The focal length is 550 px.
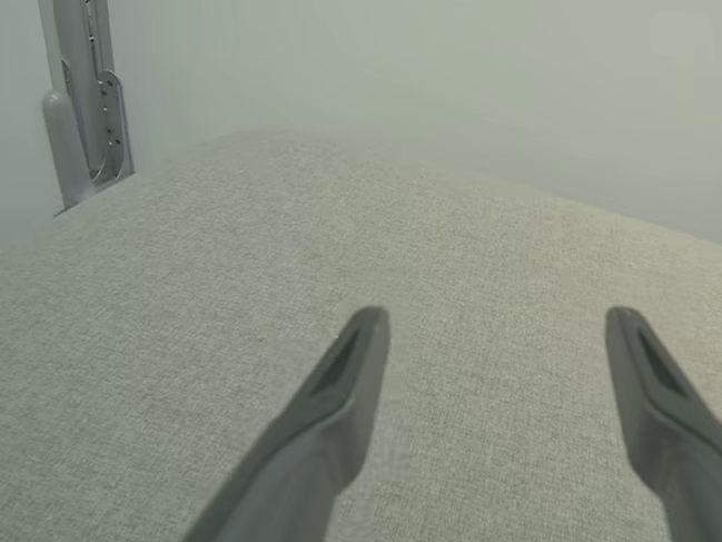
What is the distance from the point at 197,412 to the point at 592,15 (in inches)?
25.58

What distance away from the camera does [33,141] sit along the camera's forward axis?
78.1 centimetres

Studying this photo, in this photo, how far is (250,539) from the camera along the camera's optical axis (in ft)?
0.210

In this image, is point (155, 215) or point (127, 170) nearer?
point (155, 215)

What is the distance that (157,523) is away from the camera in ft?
0.690

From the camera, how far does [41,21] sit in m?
0.740

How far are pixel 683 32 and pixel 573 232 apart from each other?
0.401 m

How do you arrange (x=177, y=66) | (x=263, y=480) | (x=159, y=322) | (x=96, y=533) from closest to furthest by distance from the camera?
(x=263, y=480)
(x=96, y=533)
(x=159, y=322)
(x=177, y=66)

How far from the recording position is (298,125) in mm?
852

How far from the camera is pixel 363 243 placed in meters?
0.362

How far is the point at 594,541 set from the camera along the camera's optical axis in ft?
0.664

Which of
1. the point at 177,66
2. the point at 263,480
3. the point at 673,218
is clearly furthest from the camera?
the point at 177,66

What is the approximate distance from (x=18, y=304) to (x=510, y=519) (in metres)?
0.260

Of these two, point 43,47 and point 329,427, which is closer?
point 329,427

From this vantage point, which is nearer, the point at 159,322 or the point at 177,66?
the point at 159,322

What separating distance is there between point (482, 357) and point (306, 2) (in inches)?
25.18

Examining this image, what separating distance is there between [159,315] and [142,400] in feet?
0.181

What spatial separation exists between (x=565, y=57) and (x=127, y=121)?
68.2 centimetres

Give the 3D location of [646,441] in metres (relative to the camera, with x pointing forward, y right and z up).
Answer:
(0.074, 0.043, -0.026)

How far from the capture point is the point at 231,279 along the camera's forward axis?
324 millimetres

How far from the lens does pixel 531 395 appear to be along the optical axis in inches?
10.24

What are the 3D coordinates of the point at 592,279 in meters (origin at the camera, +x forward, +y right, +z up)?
(0.349, 0.158, -0.005)

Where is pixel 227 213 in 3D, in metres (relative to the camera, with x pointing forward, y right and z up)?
(0.386, -0.085, 0.038)
